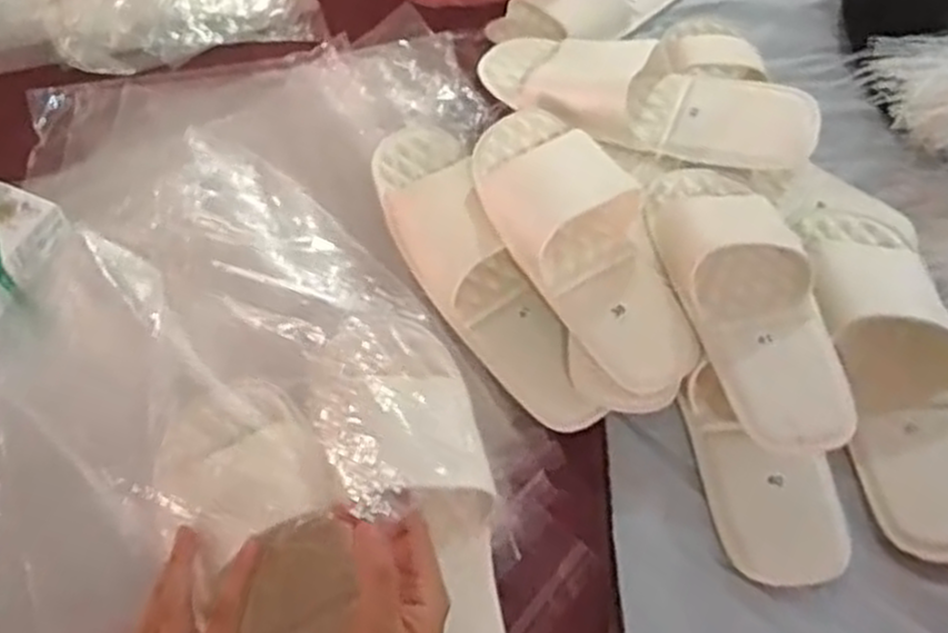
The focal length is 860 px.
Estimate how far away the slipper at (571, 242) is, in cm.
62.5
